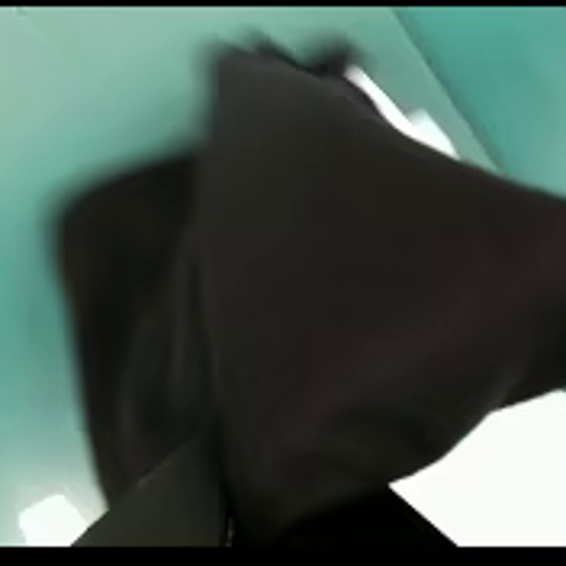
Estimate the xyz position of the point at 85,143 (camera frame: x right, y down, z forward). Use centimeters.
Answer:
(-12.2, -8.6, 45.0)

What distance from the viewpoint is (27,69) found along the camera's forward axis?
1.462 feet

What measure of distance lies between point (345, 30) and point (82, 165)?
185mm

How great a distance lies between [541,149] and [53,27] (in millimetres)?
302

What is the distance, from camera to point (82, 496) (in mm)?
431

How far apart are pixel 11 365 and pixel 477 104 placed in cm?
32.5

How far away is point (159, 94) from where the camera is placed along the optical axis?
1.491ft

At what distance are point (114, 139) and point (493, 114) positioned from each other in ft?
0.754

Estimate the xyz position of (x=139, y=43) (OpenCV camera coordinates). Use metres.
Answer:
(-0.089, -0.148, 0.457)

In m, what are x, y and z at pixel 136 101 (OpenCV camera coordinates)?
(-0.090, -0.112, 0.453)

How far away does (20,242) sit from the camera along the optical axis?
1.465ft

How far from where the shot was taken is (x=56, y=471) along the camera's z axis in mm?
434

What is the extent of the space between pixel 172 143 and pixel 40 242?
4.01 inches

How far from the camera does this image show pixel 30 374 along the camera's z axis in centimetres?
44.0

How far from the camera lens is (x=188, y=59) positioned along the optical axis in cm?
45.9

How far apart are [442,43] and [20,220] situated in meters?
0.281

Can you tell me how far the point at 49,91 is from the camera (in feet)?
1.469

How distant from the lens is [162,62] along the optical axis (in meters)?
0.457
